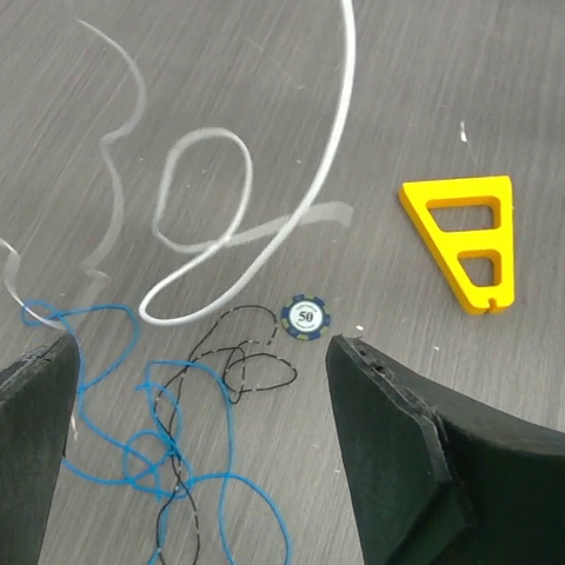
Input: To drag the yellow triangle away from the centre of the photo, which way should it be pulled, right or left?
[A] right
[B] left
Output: A
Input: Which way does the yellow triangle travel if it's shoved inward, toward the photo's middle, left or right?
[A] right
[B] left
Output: B
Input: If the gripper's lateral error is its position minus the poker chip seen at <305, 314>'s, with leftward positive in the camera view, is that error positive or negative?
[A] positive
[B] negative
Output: A
